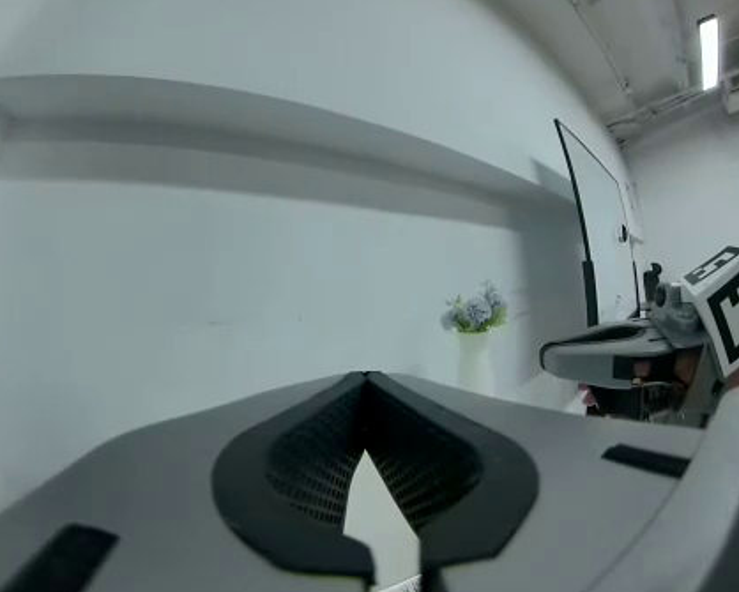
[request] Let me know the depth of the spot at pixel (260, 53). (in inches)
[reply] 15.3in.
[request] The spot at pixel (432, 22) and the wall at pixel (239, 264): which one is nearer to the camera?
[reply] The wall at pixel (239, 264).
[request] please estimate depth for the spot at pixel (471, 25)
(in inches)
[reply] 33.4in.
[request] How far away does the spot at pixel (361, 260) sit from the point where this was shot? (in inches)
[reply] 27.2in.
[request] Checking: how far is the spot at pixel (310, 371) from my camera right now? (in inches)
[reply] 24.3in.
